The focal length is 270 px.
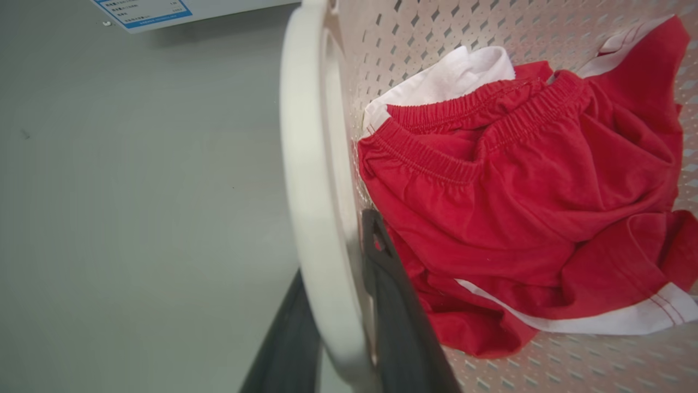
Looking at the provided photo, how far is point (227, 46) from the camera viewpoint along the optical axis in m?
0.25

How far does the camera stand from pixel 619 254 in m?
0.16

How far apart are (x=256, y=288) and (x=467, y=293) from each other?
16.7 centimetres

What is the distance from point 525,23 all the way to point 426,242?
16.2cm

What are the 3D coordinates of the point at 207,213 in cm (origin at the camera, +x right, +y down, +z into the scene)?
(-12.7, 0.3, 23.5)

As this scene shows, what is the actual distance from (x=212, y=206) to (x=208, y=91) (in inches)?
4.32

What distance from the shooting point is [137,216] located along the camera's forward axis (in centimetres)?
23.3

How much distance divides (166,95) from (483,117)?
0.905 feet

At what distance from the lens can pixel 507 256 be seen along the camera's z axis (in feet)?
0.58

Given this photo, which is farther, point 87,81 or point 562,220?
point 87,81

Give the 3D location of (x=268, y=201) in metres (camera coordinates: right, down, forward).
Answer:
(-0.072, -0.007, 0.236)

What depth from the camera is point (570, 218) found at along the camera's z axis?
0.16m

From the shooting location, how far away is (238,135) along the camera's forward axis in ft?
0.79

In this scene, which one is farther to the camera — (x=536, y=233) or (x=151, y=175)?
(x=151, y=175)

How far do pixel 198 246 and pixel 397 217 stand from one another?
0.576ft

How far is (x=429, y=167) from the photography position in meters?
0.16

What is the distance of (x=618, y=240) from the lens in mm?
159

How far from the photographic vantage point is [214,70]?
0.810 feet

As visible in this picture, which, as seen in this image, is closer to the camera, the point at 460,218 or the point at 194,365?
the point at 460,218

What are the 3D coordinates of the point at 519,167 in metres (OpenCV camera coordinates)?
(0.106, -0.027, 0.164)

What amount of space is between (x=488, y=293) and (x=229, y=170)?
233mm
